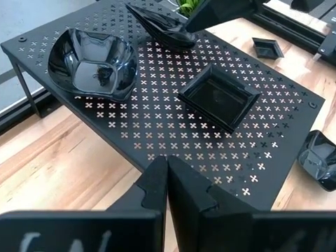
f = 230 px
Say how the jaws should travel, in their own frame, to arrive at the rounded mini plate located at (x=91, y=62). Roughly is fine.
From the current fingertip position, the rounded mini plate located at (x=91, y=62) is reached by moving 0.07 m left, 0.04 m up and 0.16 m forward.
How deep is the teardrop mini plate located at (x=159, y=29) relative to the fingertips, in the gripper's pointing direction? Roughly is fine.
The approach-axis offset between the TCP and the teardrop mini plate located at (x=159, y=29) is 0.20 m.
up or down, tool frame, gripper line to the teardrop mini plate located at (x=159, y=29), how far
Roughly is fine.
In the wrist camera image, the vertical offset of the teardrop mini plate located at (x=159, y=29) from the gripper's pointing line is 0.07 m up.
